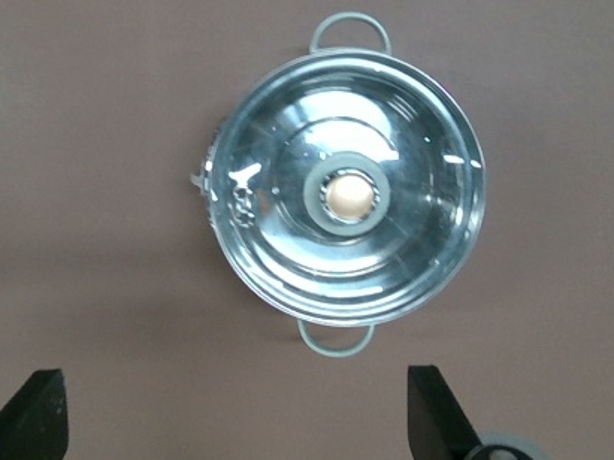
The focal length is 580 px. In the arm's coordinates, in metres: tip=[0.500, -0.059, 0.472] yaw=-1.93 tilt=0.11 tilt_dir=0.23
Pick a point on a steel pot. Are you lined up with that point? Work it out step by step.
Steel pot: pixel (339, 179)
Spot straight below the gripper: (286, 214)
Offset right in the picture: about 0.047 m
Offset up in the picture: about 0.040 m
Picture right, in the arm's axes = (cos(yaw), sin(yaw)) = (cos(-1.93), sin(-1.93)) = (-0.352, -0.936)
Picture up, in the arm's axes = (-sin(yaw), cos(yaw)) = (0.936, -0.352)
Move = offset right * picture right + offset up * picture up = 0.047 * (-0.352, -0.936) + 0.040 * (0.936, -0.352) = (0.021, -0.058) m
Goal = tip + move = (0.500, -0.059) + (0.021, -0.058) = (0.521, -0.117) m
Distance to move = sqrt(0.021^2 + (-0.058)^2) = 0.062 m
Lined up (within 0.02 m)? 0.062 >= 0.02, so no
